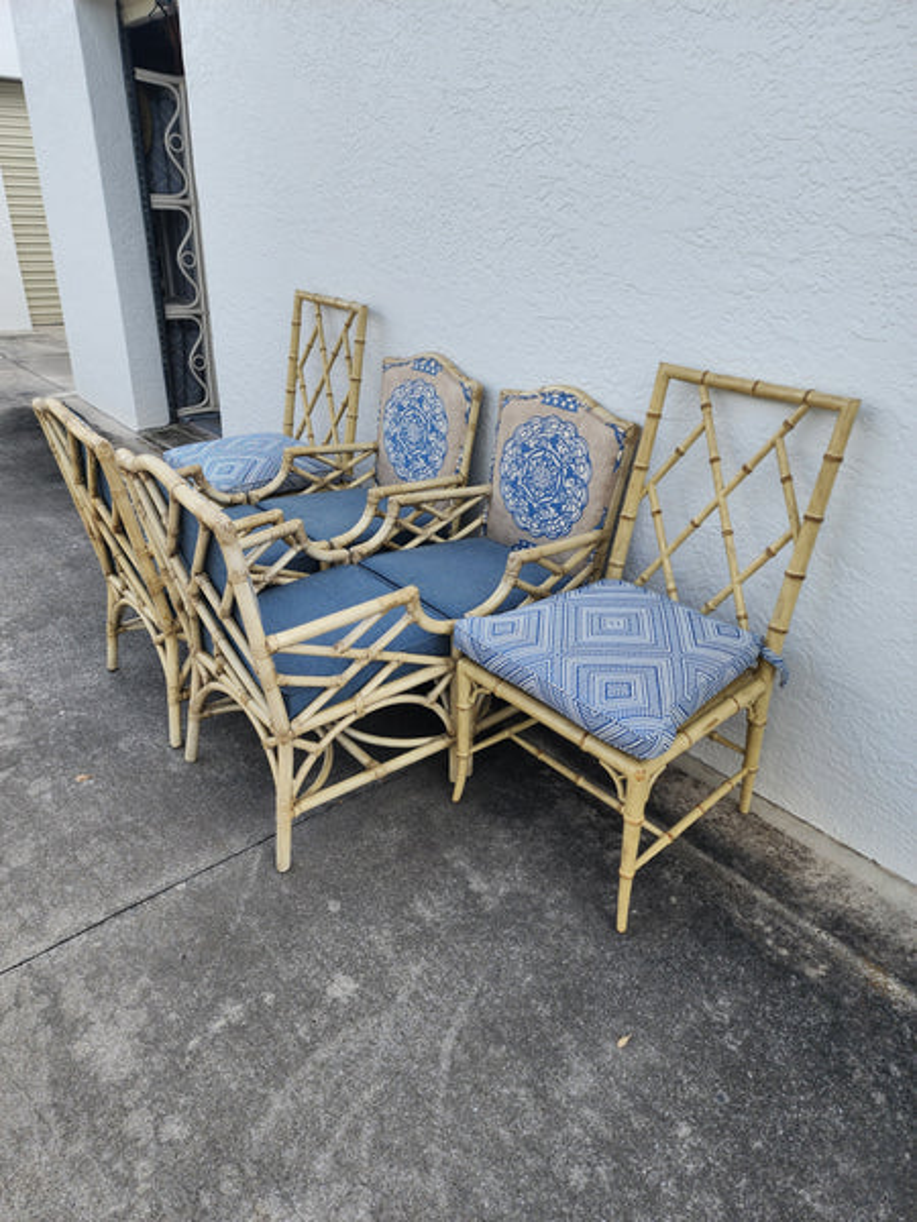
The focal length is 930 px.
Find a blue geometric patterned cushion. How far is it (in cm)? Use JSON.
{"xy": [614, 658], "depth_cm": 173.2}
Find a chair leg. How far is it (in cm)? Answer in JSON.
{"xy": [630, 842], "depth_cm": 164.5}
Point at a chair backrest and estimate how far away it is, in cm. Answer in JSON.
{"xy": [732, 491], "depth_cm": 192.4}
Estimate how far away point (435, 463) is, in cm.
247.8
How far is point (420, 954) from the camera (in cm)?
168.2
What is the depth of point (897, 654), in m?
1.770
